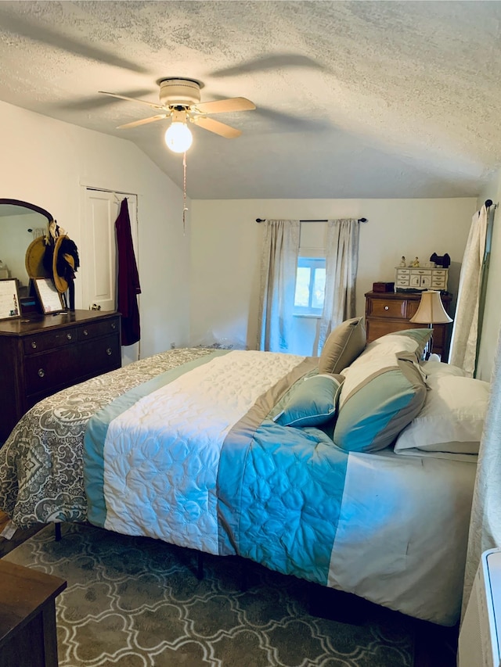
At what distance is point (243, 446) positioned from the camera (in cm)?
187

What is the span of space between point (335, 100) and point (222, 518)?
255 cm

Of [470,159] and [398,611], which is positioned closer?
[398,611]

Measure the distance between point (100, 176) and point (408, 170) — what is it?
9.58 ft

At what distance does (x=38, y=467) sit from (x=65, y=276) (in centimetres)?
220

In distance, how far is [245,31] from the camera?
6.61 feet

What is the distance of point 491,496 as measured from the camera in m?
1.37

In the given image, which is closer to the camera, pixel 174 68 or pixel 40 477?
pixel 40 477

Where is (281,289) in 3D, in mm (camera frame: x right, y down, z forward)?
(378, -536, 5625)

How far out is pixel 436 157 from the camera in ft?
11.9

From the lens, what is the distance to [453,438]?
5.73ft

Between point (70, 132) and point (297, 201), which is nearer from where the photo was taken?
point (70, 132)

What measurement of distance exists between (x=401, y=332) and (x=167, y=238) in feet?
11.0

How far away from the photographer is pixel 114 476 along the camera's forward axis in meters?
2.01

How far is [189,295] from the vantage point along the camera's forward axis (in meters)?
6.09

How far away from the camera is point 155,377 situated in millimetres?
2727

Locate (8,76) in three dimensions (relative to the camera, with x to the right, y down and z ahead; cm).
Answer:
(-149, -159, 284)

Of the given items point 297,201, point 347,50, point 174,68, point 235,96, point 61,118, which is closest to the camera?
point 347,50

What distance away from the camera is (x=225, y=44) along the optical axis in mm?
2209

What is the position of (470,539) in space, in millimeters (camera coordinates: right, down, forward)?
(688, 647, 1440)

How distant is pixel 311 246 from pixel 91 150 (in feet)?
8.57

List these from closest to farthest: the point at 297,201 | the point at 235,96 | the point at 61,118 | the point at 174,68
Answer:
the point at 174,68
the point at 235,96
the point at 61,118
the point at 297,201

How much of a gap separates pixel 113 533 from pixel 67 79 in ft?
8.91
